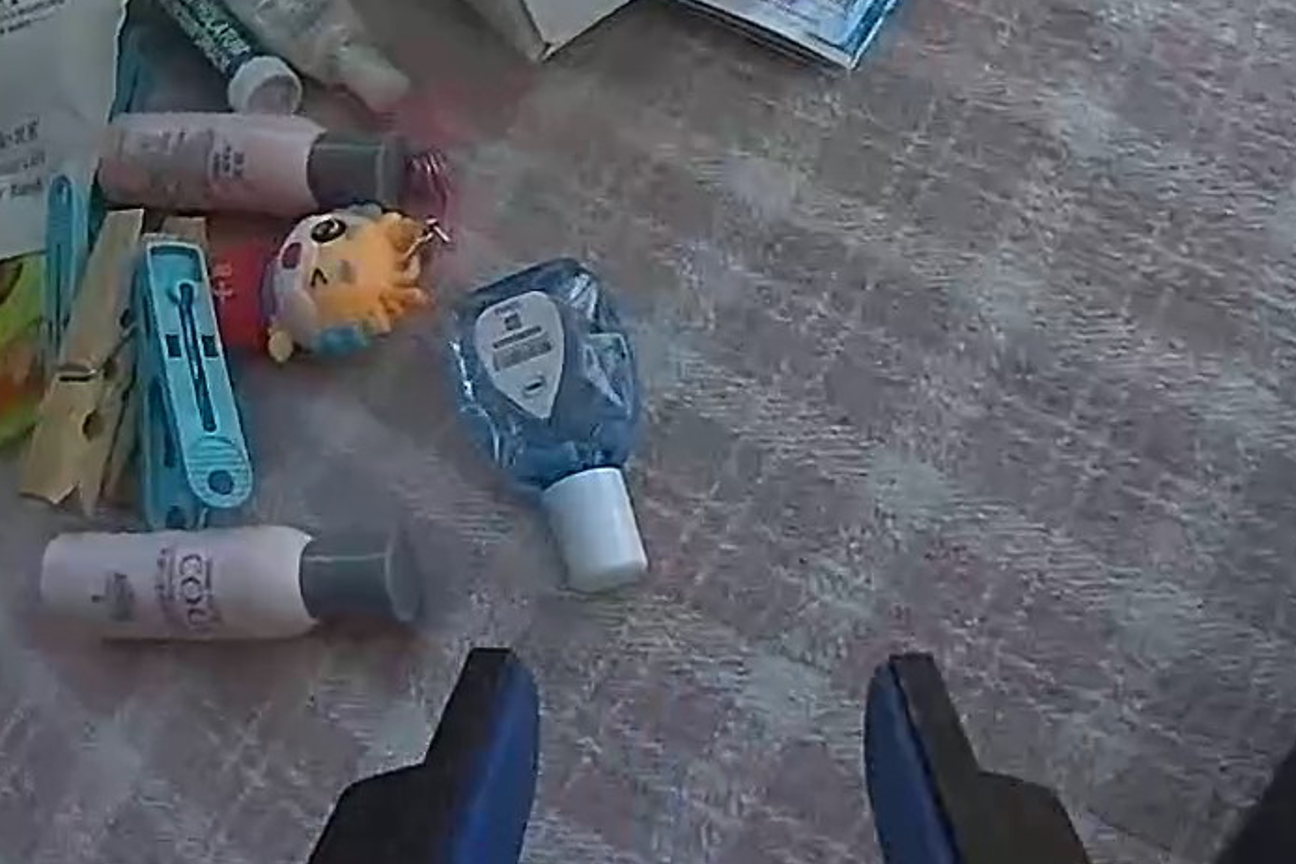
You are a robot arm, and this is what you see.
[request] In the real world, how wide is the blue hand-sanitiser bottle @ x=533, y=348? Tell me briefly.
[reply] Looks like 0.026 meters.
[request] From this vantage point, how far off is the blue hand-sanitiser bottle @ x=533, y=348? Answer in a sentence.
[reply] I'd estimate 0.188 meters.
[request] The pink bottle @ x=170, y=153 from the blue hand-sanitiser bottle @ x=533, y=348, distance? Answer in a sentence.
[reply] They're about 0.094 meters apart.
